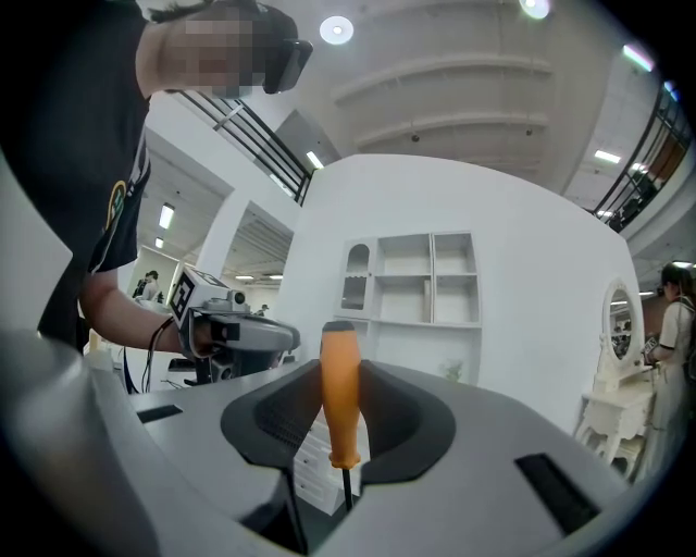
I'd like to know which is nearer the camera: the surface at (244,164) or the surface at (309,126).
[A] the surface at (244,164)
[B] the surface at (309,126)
[A] the surface at (244,164)
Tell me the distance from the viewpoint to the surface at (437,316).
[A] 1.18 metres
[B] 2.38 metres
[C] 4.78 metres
[A] 1.18 metres
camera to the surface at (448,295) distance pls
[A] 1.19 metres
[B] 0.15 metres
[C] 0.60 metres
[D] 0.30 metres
[A] 1.19 metres
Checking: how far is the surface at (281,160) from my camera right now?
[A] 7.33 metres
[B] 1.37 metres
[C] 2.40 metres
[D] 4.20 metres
[C] 2.40 metres
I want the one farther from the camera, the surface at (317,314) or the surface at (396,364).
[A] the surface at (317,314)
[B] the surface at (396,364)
[A] the surface at (317,314)
